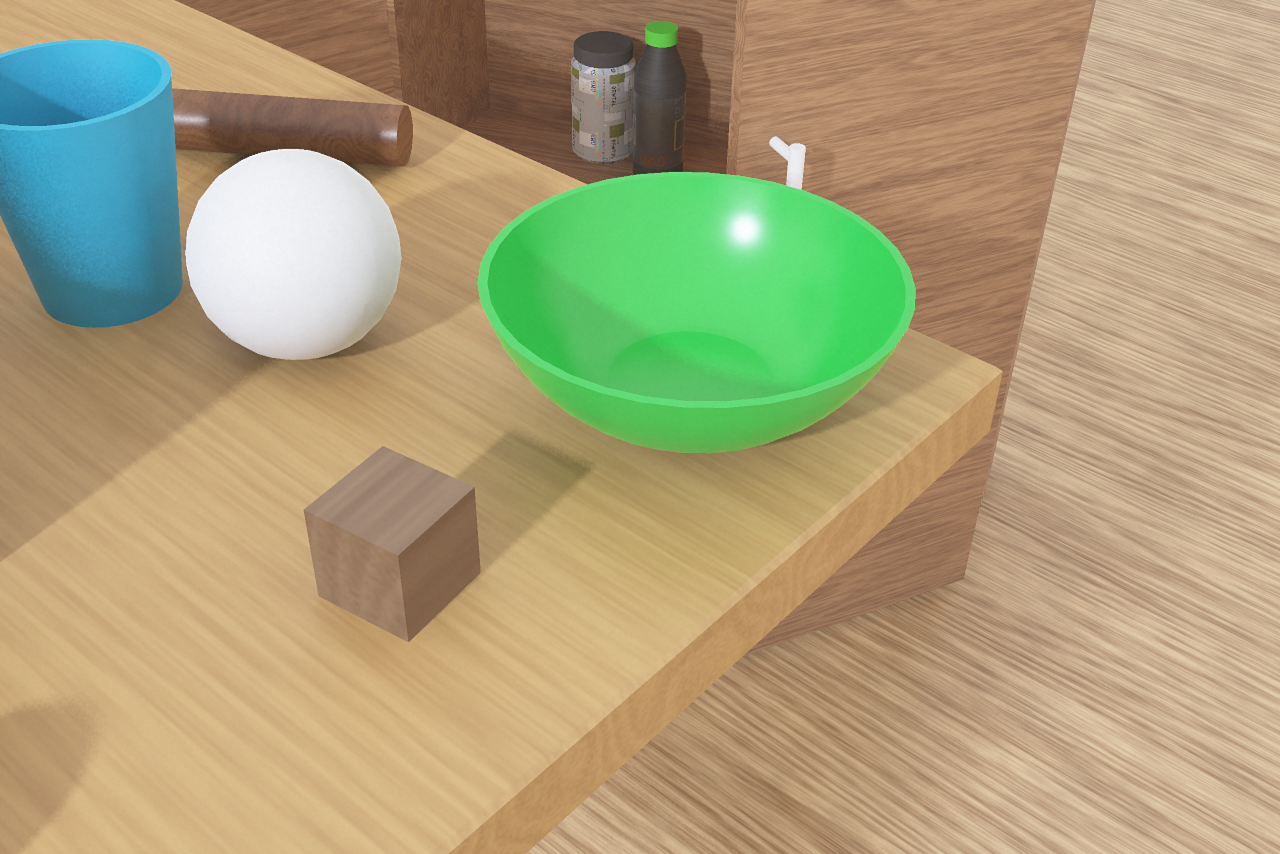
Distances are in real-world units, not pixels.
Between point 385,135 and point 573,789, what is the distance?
30.2 centimetres

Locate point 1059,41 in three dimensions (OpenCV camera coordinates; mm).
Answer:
(311, -285, 1045)

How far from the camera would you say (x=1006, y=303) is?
1.19 metres

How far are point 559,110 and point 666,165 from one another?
173 mm

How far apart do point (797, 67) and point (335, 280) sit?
0.59 meters

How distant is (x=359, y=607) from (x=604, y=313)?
0.15m

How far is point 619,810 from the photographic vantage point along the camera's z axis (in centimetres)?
118.1

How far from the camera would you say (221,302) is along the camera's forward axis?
437mm

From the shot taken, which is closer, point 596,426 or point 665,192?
point 596,426

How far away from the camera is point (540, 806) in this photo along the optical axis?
351 millimetres

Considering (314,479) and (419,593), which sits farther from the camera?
(314,479)

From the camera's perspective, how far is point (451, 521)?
0.37 metres

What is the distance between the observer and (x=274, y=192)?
0.43 metres

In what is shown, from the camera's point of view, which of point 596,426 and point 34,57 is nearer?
point 596,426

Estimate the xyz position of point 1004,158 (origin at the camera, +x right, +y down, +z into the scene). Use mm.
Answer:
(282, -207, 1090)

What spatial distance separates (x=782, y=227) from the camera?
485 millimetres

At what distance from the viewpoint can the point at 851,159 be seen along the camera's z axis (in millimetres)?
1023
